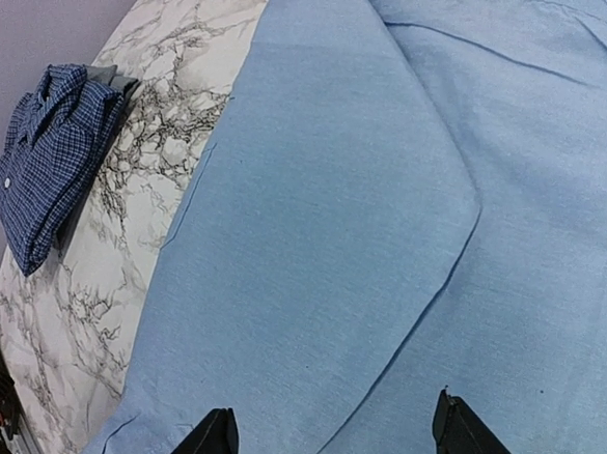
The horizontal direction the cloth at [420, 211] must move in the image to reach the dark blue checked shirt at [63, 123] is left.
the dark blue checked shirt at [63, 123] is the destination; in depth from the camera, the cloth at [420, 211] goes farther
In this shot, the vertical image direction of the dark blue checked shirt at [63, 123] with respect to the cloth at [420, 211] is up.
